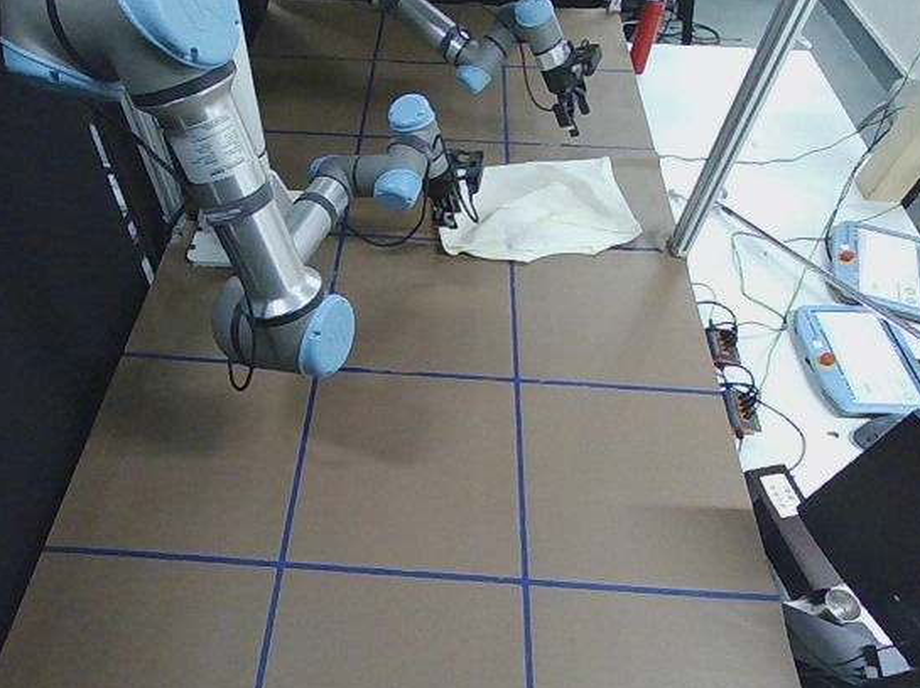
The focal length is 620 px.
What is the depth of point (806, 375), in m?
1.367
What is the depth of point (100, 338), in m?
1.266
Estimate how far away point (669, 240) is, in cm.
144.0
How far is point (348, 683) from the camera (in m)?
0.917
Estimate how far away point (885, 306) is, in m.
1.422
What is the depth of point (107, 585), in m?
1.001
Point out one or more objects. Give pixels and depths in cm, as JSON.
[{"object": "aluminium frame post", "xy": [731, 140], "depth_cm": 119.0}, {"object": "red fire extinguisher", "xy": [650, 24], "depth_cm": 196.9}, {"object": "wooden board", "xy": [910, 150], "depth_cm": 160.3}, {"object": "black monitor", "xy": [882, 515], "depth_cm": 86.1}, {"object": "metal cup", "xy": [844, 604], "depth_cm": 106.1}]
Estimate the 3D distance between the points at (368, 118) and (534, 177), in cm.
51.4
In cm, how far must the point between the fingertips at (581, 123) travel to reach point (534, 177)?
16.8
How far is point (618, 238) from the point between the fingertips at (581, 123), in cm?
32.6
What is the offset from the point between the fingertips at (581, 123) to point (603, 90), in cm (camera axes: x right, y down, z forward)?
15.2, -22.8, 29.9
